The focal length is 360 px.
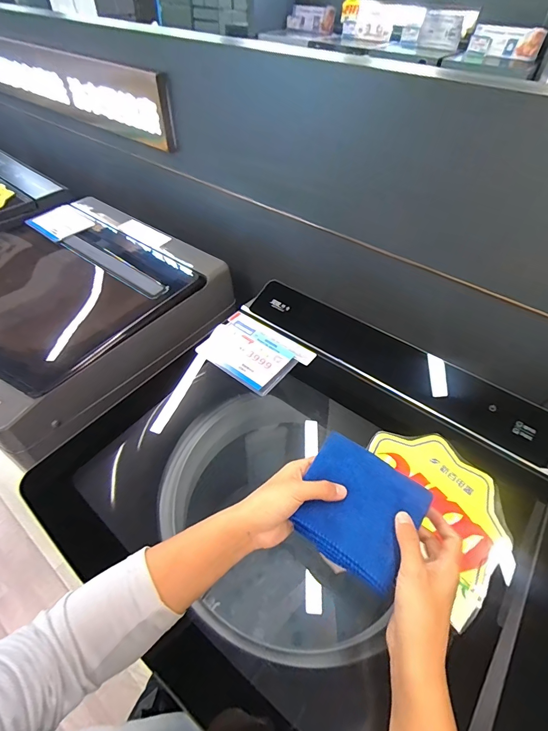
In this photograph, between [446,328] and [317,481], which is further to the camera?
[446,328]

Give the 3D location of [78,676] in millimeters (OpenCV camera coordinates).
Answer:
(-176, 280, 323)

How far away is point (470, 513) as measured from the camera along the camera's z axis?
17.94 inches

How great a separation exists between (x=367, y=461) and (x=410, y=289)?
83.5 cm

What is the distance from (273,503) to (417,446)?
0.246 m

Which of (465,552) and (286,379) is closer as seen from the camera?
(465,552)

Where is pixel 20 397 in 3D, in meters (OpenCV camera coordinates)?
(-0.427, 0.053, 0.604)

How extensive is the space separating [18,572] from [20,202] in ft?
4.121

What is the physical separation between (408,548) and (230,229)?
1.170 metres

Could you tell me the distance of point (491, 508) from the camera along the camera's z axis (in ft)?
1.497

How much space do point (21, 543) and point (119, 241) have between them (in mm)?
1214

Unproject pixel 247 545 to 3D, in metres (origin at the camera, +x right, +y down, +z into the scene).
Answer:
(-0.028, 0.188, 0.376)

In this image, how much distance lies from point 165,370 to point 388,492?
40.0cm

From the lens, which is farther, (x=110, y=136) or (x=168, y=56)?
(x=110, y=136)

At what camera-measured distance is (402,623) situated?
312 millimetres

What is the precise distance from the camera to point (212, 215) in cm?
123.9

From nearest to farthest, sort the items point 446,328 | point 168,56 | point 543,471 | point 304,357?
point 543,471, point 304,357, point 168,56, point 446,328

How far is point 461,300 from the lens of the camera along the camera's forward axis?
3.267 ft

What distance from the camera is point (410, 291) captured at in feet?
3.600

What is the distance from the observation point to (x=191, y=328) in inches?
31.96

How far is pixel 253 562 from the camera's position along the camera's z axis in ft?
2.933

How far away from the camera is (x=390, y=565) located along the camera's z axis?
13.74 inches

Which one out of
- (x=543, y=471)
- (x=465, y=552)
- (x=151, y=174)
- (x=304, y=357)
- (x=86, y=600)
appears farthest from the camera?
(x=151, y=174)
